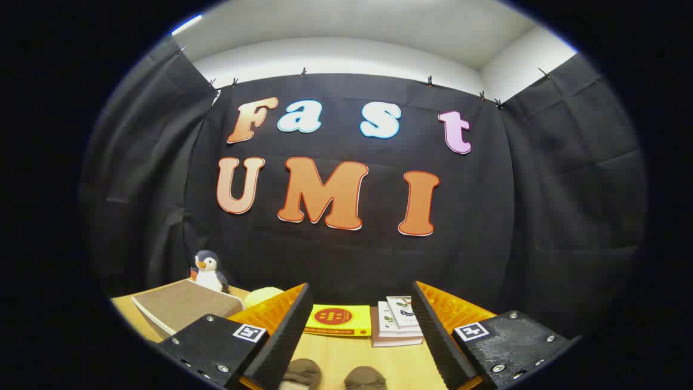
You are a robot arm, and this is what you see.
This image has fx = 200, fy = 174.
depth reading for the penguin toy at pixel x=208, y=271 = 22 inches
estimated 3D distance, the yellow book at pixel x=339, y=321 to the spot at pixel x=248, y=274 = 22 inches
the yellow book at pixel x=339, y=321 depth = 19 inches
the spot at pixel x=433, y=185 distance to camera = 32 inches
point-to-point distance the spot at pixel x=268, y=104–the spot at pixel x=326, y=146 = 20 inches
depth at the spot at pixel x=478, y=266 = 28 inches
